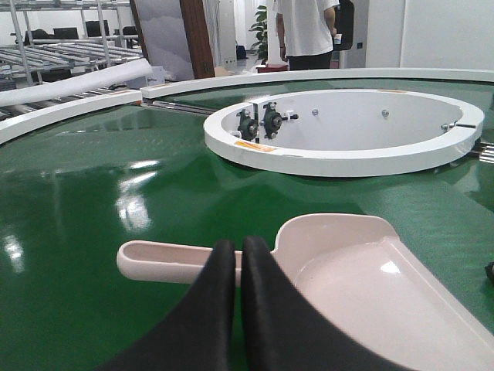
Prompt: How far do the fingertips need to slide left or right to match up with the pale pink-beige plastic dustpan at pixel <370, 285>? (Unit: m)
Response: right by 0.130

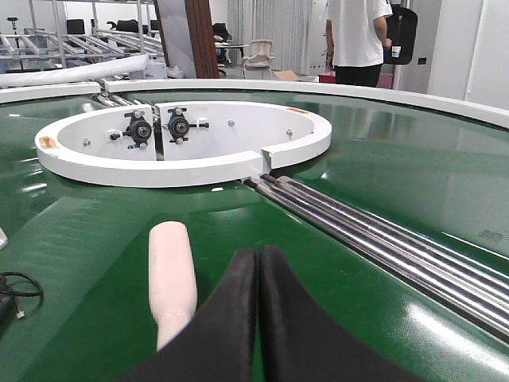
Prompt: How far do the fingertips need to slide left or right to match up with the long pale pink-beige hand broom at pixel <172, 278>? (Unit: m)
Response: left by 0.066

